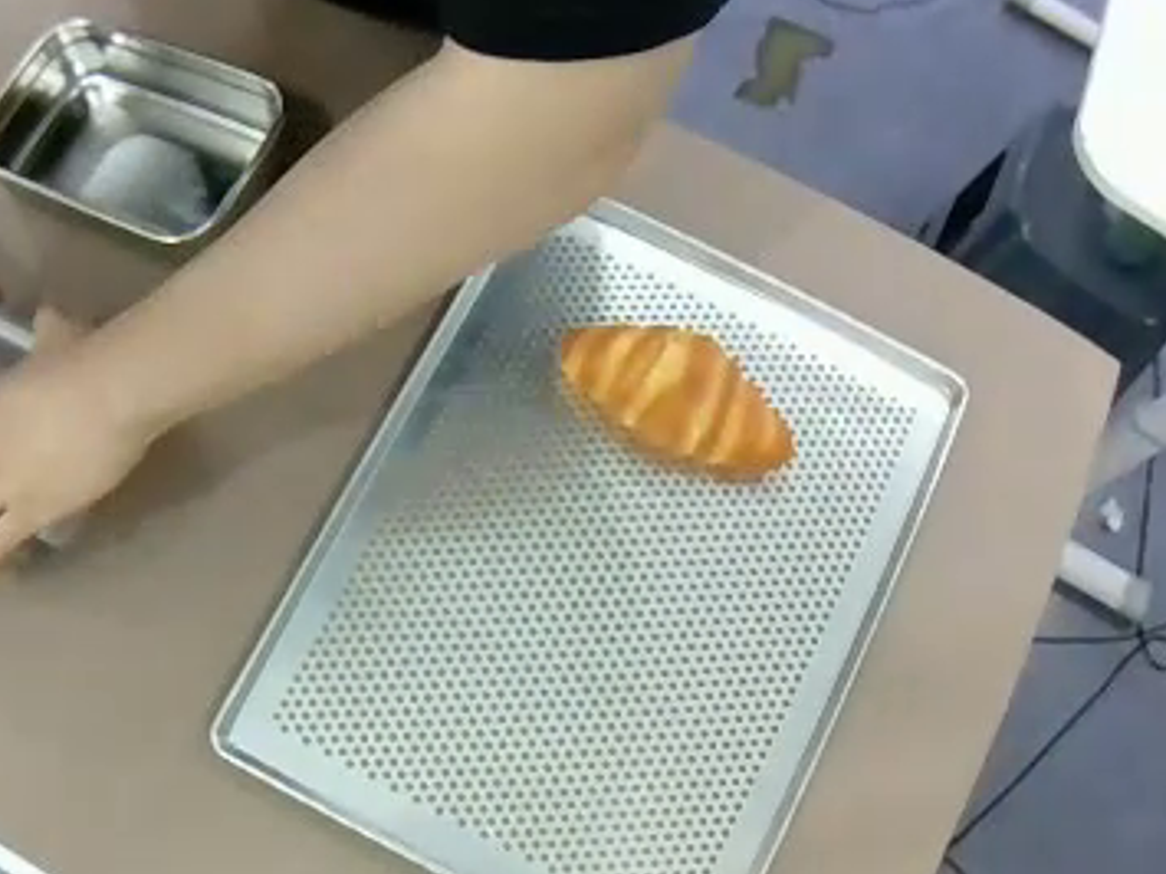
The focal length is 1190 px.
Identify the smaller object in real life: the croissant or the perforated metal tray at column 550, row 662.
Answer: The croissant
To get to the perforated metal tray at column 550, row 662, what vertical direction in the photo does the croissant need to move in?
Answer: Down
